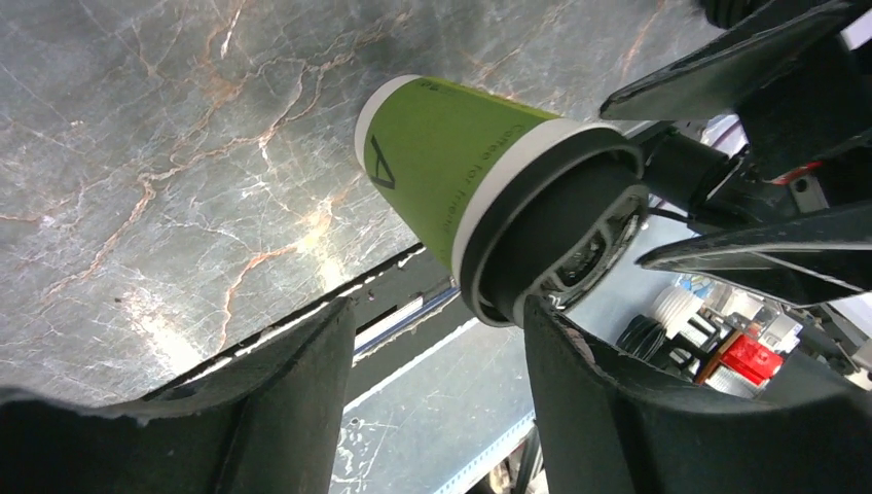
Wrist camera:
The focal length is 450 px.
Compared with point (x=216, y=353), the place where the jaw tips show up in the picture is higher.
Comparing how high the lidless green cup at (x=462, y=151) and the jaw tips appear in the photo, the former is higher.
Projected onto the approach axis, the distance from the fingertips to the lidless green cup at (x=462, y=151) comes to 5 cm.
